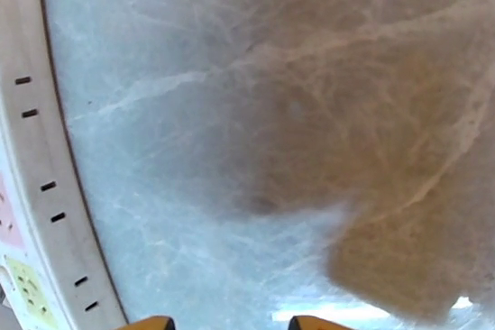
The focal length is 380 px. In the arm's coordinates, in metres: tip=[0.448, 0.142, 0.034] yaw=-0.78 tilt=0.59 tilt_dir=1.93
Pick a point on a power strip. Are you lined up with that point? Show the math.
Power strip: at (29, 177)
Where the gripper would land: (277, 273)
Offset right in the image: about -0.092 m
Offset up in the image: about 0.020 m
Image right, in the arm's axes = (cos(yaw), sin(yaw)) = (cos(-0.78), sin(-0.78)) = (0.711, -0.703)
Image up, in the arm's axes = (-sin(yaw), cos(yaw)) = (0.703, 0.711)
Move = offset right * image right + offset up * image up = -0.092 * (0.711, -0.703) + 0.020 * (0.703, 0.711) = (-0.051, 0.079) m
New position = tip + move = (0.448, 0.142) + (-0.051, 0.079) = (0.397, 0.221) m
Distance to move = sqrt((-0.051)^2 + 0.079^2) = 0.094 m
Lined up (within 0.02 m)? 0.094 >= 0.02, so no
